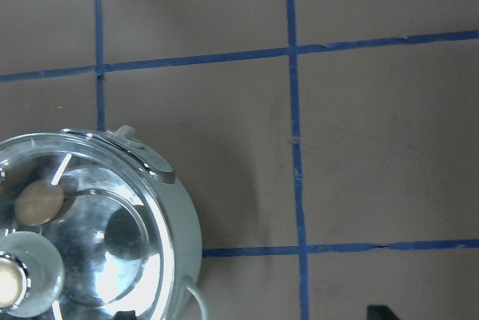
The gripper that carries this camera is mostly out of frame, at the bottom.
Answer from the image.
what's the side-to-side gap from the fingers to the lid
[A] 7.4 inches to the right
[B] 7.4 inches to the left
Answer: B
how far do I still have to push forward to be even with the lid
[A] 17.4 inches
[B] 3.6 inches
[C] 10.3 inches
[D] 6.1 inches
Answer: C
